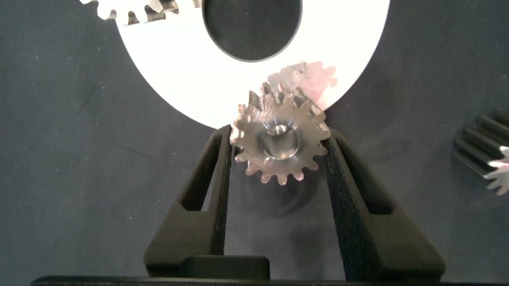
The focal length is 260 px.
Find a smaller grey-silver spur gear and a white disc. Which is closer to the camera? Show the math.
Smaller grey-silver spur gear: pixel (280, 129), depth ~ 11.1 cm
White disc: pixel (203, 80), depth ~ 14.2 cm
Depths: 11.1 < 14.2
Answer: smaller grey-silver spur gear
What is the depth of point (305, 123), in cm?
10.9
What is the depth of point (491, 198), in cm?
20.4
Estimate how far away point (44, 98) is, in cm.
15.0
